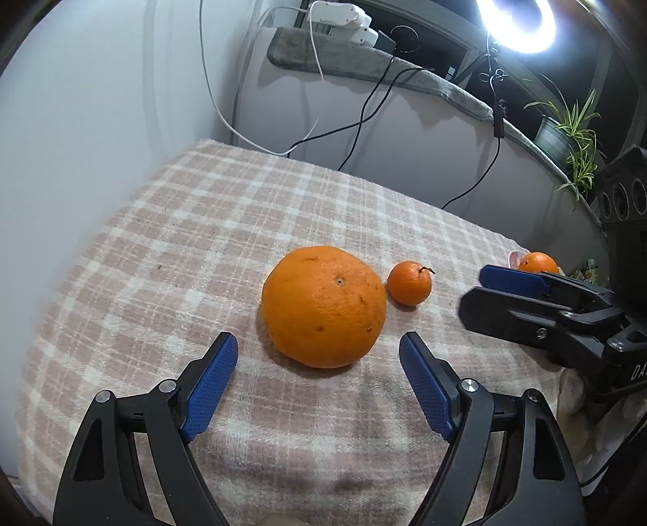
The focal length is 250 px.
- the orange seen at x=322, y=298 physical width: 6.8 centimeters
